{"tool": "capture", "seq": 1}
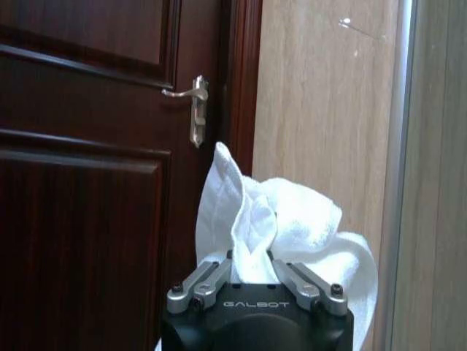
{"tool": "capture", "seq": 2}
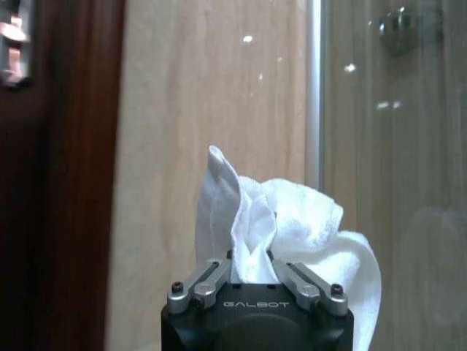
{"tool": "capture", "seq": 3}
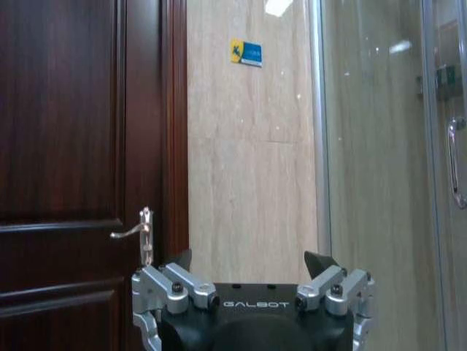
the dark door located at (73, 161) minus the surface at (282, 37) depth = -0.20 meters
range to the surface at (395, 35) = 0.69 meters
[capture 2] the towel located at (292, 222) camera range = 0.21 meters
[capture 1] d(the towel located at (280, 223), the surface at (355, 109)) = 0.65 meters
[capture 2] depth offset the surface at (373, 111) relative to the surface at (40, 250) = 0.28 meters
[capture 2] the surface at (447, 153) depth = 0.48 meters
